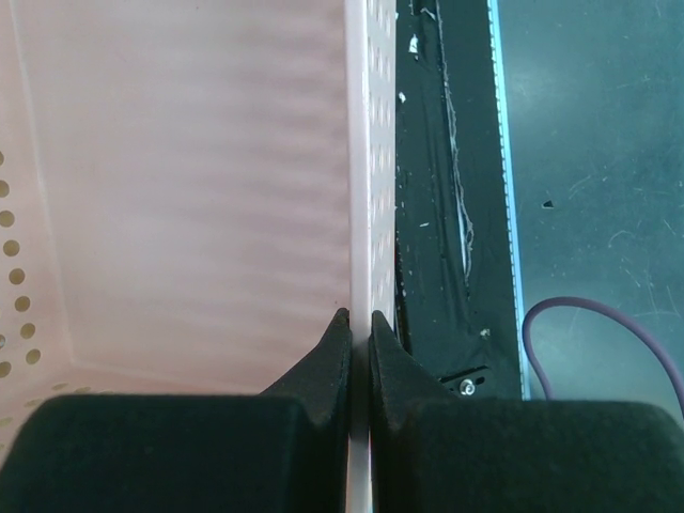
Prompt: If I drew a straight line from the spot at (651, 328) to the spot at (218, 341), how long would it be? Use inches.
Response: 20.5 in

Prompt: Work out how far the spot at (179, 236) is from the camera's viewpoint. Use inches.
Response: 8.7 in

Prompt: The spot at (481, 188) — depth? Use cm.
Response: 40.5 cm

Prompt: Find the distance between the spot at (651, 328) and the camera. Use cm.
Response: 52.4 cm

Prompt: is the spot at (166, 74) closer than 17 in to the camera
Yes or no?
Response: Yes

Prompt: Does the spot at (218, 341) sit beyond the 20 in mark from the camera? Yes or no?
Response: No

